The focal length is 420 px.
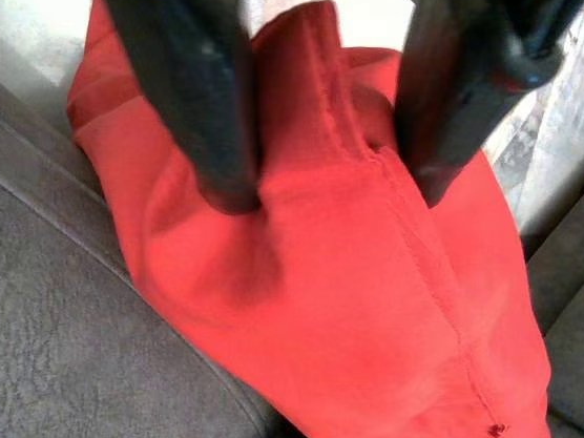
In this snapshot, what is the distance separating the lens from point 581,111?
1.049 metres

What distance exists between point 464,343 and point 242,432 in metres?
0.157

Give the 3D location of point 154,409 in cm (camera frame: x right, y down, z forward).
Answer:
(-5.9, 8.2, 18.0)

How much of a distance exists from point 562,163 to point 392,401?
1.220 meters

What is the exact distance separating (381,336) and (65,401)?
126 millimetres

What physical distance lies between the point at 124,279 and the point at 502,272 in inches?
5.86

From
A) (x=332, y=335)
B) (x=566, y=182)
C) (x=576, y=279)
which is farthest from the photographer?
(x=566, y=182)

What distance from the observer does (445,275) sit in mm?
86

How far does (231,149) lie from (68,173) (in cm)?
15.2

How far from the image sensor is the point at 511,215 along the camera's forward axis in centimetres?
13.9

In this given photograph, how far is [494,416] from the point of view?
0.134 m

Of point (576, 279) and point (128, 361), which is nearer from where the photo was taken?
point (128, 361)

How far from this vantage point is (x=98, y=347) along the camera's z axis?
6.46 inches

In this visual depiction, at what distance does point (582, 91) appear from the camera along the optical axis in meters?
1.021

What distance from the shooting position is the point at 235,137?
64 millimetres

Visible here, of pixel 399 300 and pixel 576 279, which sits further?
pixel 576 279

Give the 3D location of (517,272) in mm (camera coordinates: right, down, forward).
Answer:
(74, 18, 133)

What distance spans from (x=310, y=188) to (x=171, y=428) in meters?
0.160

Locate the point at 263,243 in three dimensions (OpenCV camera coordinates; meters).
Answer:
(-0.006, 0.005, 0.092)

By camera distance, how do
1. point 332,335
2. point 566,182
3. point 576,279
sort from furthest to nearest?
1. point 566,182
2. point 576,279
3. point 332,335

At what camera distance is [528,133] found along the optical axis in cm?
97.0

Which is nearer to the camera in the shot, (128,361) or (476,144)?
(476,144)

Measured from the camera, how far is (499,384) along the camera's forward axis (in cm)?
12.6
